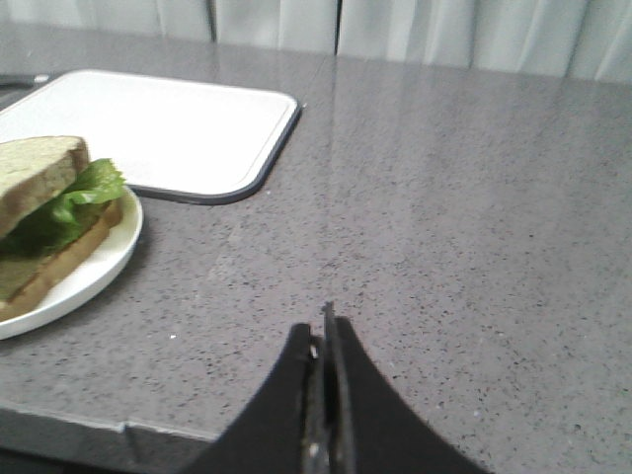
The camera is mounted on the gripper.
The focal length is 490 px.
more distant of point (541, 380) / point (583, 259): Point (583, 259).
measured depth of point (43, 117): 521 millimetres.
farther item, point (355, 313) vs point (26, 129): Point (26, 129).
depth reading for point (540, 259): 370 millimetres.
point (429, 193) range from camera: 440 millimetres.
point (355, 313) ↔ point (429, 193) distance: 169 millimetres.
point (26, 129) distance from point (43, 117): 31 millimetres.
